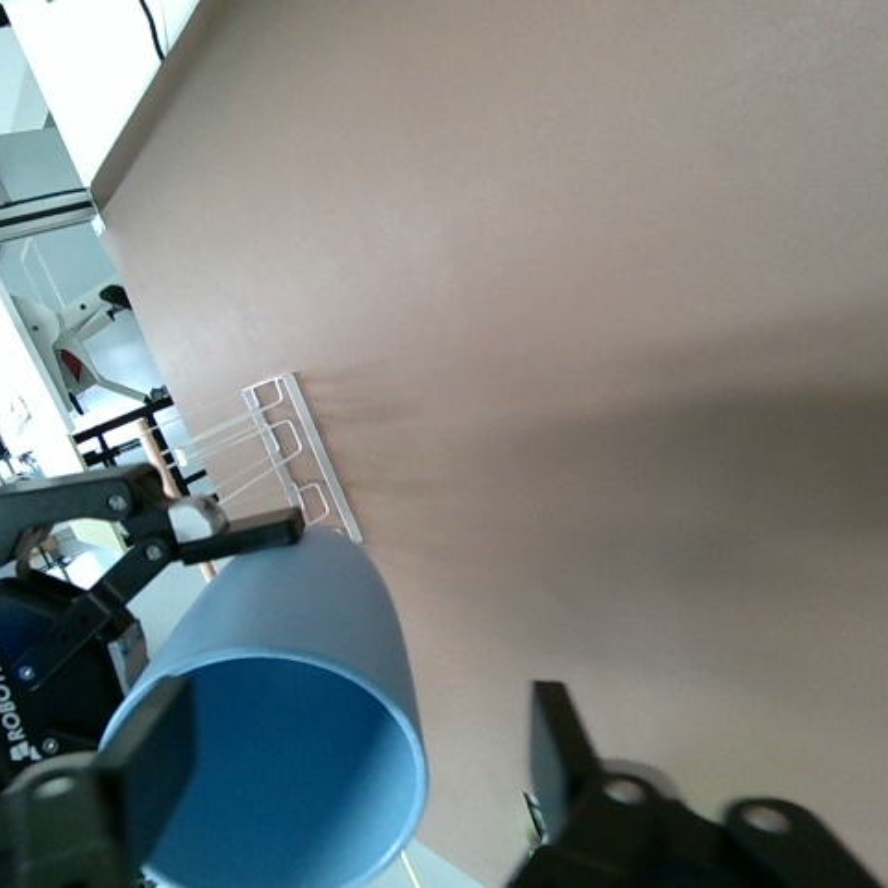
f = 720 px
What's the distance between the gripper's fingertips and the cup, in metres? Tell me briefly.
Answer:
Approximately 0.074 m.
